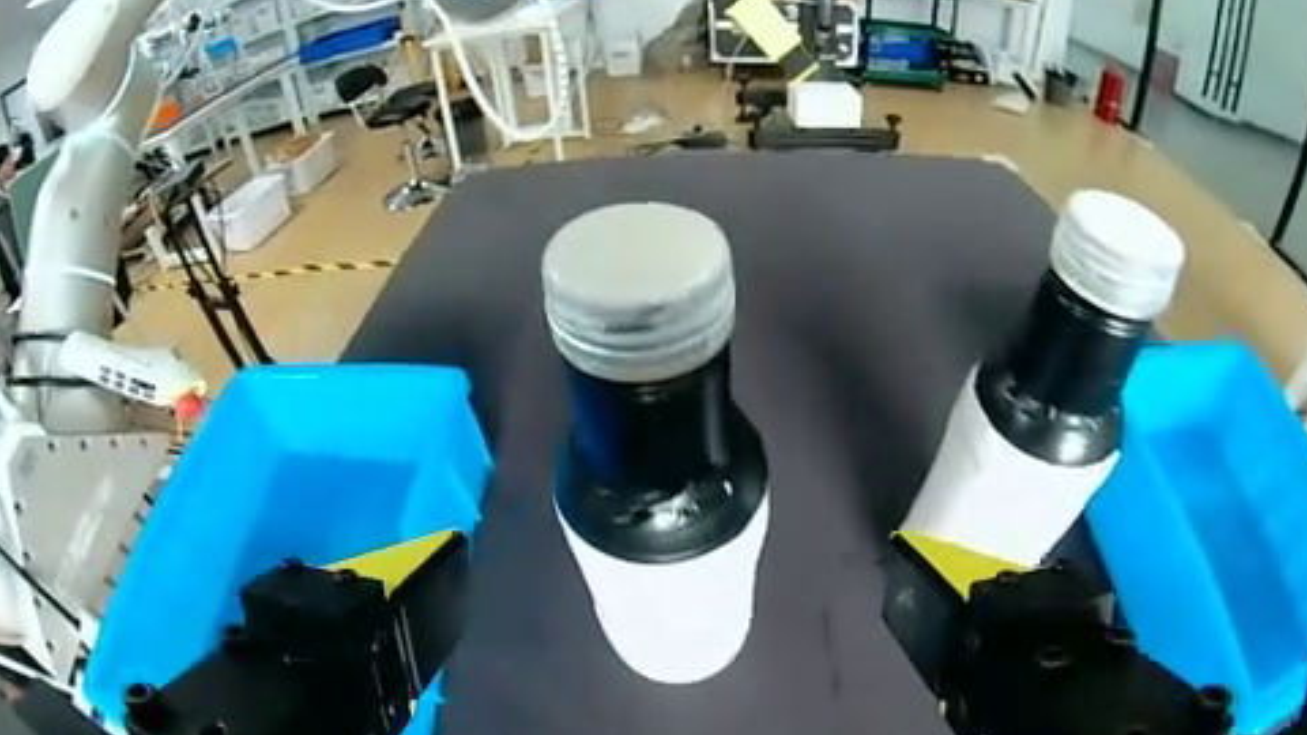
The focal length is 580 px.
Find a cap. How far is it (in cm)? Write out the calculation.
Pixel: (635, 273)
Edge pixels: (543, 294), (733, 294)
Apparent span = 733 - 543 = 190 px
Physical span: about 3.7 cm
Depth = focal length * physical span / apparent span = 580 * 3.7 / 190 = 11.3 cm
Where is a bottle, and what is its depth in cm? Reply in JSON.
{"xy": [1036, 426], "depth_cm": 15.4}
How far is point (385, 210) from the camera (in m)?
2.226
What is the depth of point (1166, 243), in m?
0.120
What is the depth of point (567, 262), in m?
0.111
